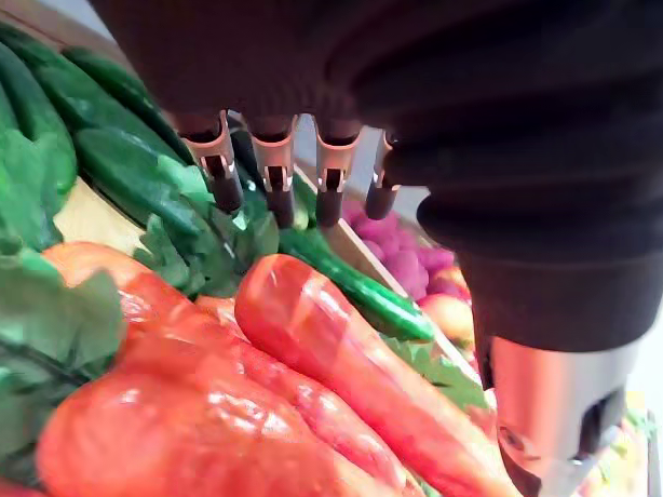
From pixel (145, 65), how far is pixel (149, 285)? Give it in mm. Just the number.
68
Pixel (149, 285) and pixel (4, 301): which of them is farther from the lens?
pixel (149, 285)
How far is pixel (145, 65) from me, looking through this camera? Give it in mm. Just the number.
73
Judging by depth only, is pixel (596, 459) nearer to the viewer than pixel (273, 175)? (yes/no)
yes
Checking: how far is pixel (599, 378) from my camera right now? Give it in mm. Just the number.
63
